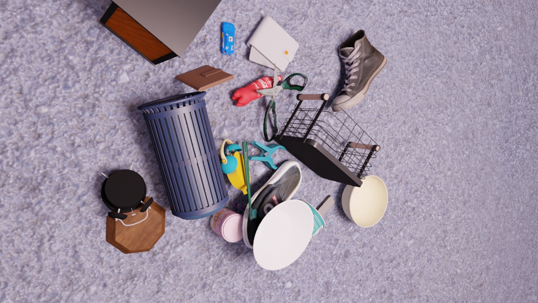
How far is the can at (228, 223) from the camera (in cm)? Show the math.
Edge pixels: (227, 208), (227, 241)
Physical size parallel to the image plane ~ 7.8 cm
Size in the image = 241 - 208 = 33 px
Focal length ~ 390 px
Depth = focal length * physical size / size in the image = 390 * 7.8 / 33 = 92.2 cm
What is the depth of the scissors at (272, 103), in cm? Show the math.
Edge pixels: (304, 74), (265, 140)
Physical size parallel to the image plane ~ 19.3 cm
Size in the image = sqrt((304 - 265)**2 + (140 - 74)**2) = 77 px
Depth = focal length * physical size / size in the image = 390 * 19.3 / 77 = 97.8 cm
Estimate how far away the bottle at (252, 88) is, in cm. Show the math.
Edge pixels: (231, 99), (273, 77)
Physical size parallel to the image plane ~ 11.4 cm
Size in the image = sqrt((273 - 231)**2 + (99 - 77)**2) = 47 px
Depth = focal length * physical size / size in the image = 390 * 11.4 / 47 = 94.6 cm
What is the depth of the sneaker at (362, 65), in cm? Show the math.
Edge pixels: (373, 46), (332, 109)
Physical size parallel to the image plane ~ 20.7 cm
Size in the image = sqrt((373 - 332)**2 + (109 - 46)**2) = 75 px
Depth = focal length * physical size / size in the image = 390 * 20.7 / 75 = 107.6 cm
